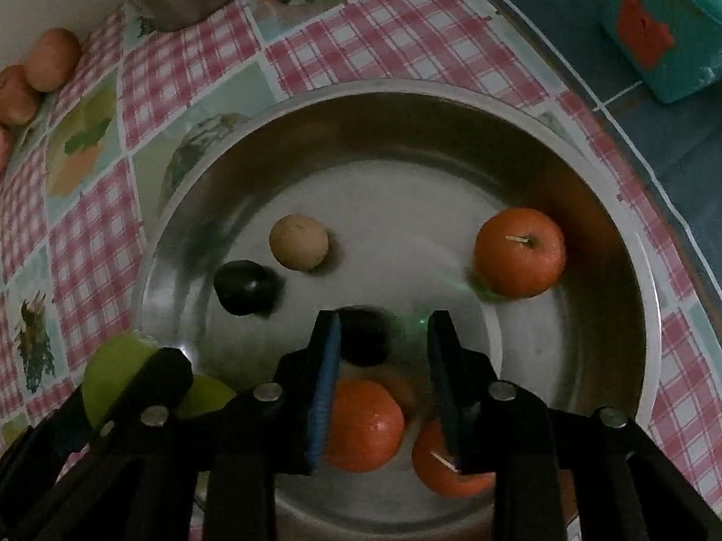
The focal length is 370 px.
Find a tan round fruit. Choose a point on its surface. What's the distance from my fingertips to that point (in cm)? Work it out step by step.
Where the fingertips would meet: pixel (383, 329), depth ≈ 12.9 cm
Tan round fruit: pixel (298, 243), depth ≈ 15.6 cm
Ahead = object depth - fingertip depth = 15.6 - 12.9 = 2.7 cm
Right of the fingertips ≈ -3.6 cm
Down from the fingertips ≈ -2.9 cm
Distance = √(ahead² + right² + down²) = √(2.7² + (-3.6)² + (-2.9)²) = 5.4 cm
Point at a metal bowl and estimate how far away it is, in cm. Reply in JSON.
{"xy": [404, 169], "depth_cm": 17.2}
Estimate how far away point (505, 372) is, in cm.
14.6
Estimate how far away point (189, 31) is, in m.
0.24
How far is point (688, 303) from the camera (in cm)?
13.2
